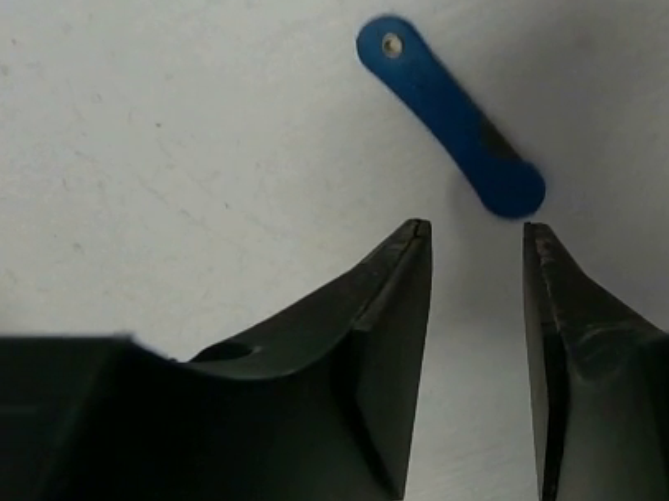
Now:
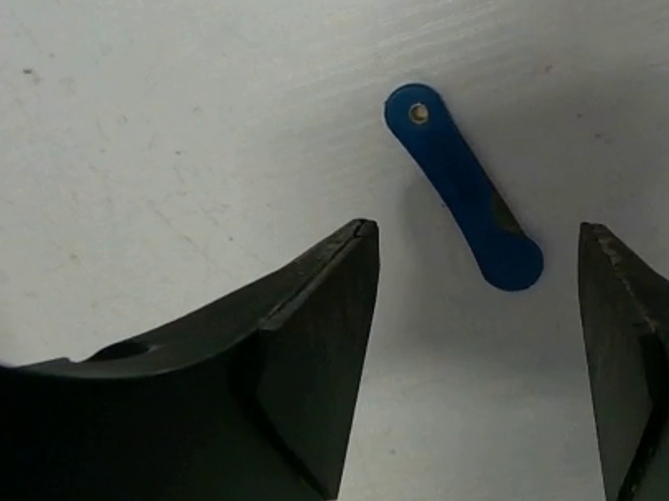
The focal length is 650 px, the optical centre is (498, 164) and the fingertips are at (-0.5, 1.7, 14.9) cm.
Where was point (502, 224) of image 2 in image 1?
[496, 151]
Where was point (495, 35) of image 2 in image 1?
out of view
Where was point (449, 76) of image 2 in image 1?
[418, 1]
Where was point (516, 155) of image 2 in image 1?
[499, 76]
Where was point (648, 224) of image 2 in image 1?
[646, 132]
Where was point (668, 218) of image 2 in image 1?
[666, 122]
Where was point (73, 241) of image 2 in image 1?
[73, 230]
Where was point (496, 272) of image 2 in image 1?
[497, 201]
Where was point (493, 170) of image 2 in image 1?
[477, 95]
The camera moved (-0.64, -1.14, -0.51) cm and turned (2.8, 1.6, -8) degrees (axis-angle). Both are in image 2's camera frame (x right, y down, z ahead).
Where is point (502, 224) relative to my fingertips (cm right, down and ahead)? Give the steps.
In image 1: (496, 151)
Lens distortion: small
Corrected for the turn = (496, 151) rotated by (-2.8, -1.6, 8) degrees = (478, 181)
Parallax in y = 181 - 224 = -43 px
Pixels from centre = 181 - 164 = 17 px
Depth = (focal length × move down - pixels from centre × move ahead) / parallax = (650 × (-1.14) - 17 × (-0.51)) / (-43) = (-741 - (-8.67)) / (-43) = -732.33 / (-43) = 17.0 cm
Right of the camera = (x - centre x) × depth / focal length = (502 - 498) × 17.0 / 650 = 0.1 cm
Down from the camera = (y - centre y) × depth / focal length = (224 - 164) × 17.0 / 650 = 1.6 cm
From the fingertips = (right, down, depth) - fingertips = (0.1, 1.6, 17.0) - (-0.5, 1.7, 14.9) = (0.6, -0.1, 2.1) cm
Would closing now pinch that exact spot? maybe
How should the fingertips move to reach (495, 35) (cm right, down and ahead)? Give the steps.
In image 1: out of view, so can't triangulate
Depth ≈ 15.3 cm
Right of the camera = (x - centre x) × depth / focal length = (495 - 498) × 15.3 / 650 = -0.1 cm
Down from the camera = (y - centre y) × depth / focal length = (35 - 164) × 15.3 / 650 = -3.0 cm
From the fingertips = (right, down, depth) - fingertips = (-0.1, -3.0, 15.3) - (-0.5, 1.7, 14.9) = (0.4, -4.7, 0.4) cm
Would closing now pinch that exact spot? no
